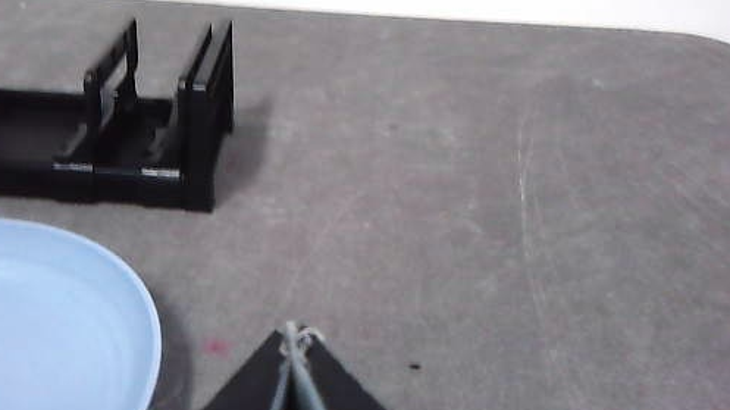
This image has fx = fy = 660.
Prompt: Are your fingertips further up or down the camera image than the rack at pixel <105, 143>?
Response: down

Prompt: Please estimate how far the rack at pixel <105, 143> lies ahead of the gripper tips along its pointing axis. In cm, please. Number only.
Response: 28.7

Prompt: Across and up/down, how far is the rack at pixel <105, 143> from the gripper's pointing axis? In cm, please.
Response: left 12.0 and down 3.4

